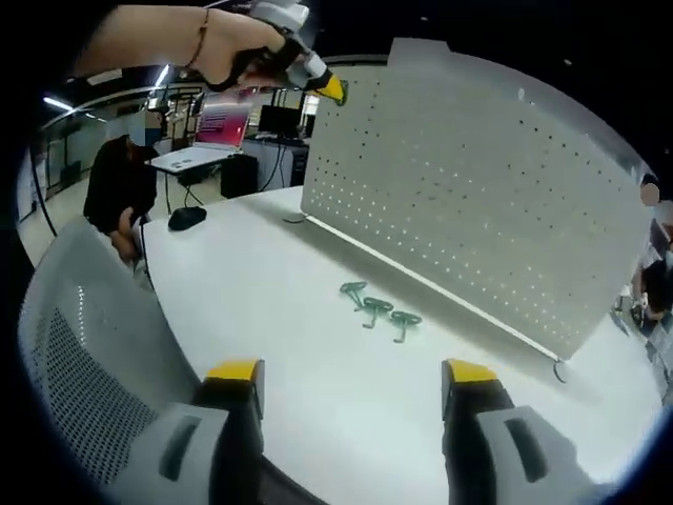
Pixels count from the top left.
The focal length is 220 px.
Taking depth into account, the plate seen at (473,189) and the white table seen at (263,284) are thirty-six centimetres apart.
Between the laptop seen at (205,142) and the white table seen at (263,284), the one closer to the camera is the white table.
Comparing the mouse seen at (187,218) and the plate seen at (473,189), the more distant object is the mouse.
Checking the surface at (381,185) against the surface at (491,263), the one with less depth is the surface at (491,263).
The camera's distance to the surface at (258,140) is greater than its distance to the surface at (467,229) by one hundred ninety-two centimetres.
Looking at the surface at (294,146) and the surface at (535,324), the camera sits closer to the surface at (535,324).
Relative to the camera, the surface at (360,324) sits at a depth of twenty-nine centimetres.
